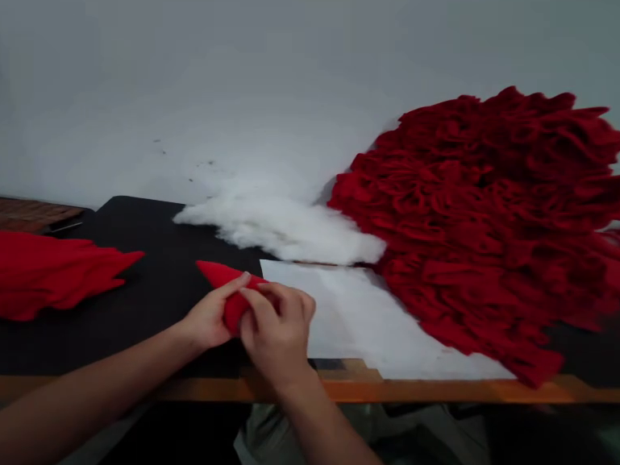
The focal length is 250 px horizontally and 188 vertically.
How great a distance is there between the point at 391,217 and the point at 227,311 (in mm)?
422

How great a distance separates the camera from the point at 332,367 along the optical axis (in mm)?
368

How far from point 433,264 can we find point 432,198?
0.509 feet

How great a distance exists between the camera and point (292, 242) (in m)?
0.558

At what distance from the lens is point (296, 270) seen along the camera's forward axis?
557 millimetres

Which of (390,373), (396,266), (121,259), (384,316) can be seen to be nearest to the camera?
(121,259)

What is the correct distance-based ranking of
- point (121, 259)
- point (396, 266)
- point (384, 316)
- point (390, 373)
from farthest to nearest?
1. point (396, 266)
2. point (384, 316)
3. point (390, 373)
4. point (121, 259)

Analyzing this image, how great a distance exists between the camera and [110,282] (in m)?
0.310

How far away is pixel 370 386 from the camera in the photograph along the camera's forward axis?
361mm

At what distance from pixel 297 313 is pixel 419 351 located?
0.316 metres

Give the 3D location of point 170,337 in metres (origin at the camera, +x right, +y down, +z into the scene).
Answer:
(-0.146, 0.150, 0.237)

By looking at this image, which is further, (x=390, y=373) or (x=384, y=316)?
(x=384, y=316)

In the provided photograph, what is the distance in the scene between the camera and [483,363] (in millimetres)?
502

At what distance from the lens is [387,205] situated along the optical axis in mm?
587

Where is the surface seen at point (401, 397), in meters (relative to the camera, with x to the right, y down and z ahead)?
(0.110, 0.285, 0.366)

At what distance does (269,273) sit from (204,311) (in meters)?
0.250

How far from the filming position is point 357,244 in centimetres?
56.8

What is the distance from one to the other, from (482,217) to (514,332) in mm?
266

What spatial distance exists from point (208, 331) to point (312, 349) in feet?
0.592

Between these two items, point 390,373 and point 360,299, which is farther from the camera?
point 360,299

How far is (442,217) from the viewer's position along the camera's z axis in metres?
0.512

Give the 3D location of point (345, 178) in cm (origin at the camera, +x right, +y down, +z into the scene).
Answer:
(8.0, -18.1, 70.1)
